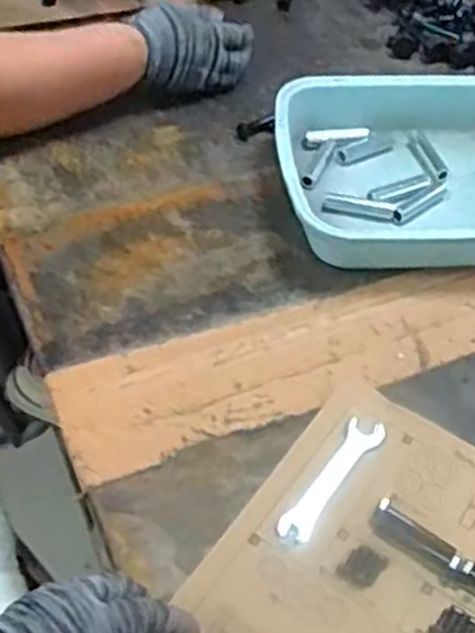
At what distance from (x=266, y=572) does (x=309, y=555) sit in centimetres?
3.2

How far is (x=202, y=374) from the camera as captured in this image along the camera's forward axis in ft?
2.107

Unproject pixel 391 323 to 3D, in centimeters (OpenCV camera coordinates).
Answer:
(13.2, 0.6, 68.2)

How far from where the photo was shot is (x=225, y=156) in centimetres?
83.0

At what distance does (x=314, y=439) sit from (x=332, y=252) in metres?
0.192

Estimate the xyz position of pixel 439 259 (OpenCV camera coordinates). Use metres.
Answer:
(0.182, -0.051, 0.713)

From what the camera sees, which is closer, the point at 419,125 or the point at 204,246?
the point at 204,246

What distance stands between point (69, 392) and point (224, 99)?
1.353 ft

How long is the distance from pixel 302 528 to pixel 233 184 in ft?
1.252

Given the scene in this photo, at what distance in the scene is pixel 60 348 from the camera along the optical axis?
0.656 m

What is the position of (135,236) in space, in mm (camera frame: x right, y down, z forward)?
(-90, -71, 742)

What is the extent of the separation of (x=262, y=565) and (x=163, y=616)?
0.127 metres

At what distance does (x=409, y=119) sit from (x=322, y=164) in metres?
0.116

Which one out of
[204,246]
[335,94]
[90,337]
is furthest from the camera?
[335,94]

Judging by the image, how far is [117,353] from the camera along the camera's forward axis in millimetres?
655

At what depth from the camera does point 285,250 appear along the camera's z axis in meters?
0.746

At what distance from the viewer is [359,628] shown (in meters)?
0.502

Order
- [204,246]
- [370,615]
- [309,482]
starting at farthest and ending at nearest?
[204,246]
[309,482]
[370,615]

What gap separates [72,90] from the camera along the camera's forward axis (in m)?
0.808

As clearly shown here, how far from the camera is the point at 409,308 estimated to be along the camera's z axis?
692 millimetres

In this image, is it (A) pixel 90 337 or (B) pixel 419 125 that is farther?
(B) pixel 419 125

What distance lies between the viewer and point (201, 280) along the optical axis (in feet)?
2.342

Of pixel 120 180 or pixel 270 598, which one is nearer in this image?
pixel 270 598
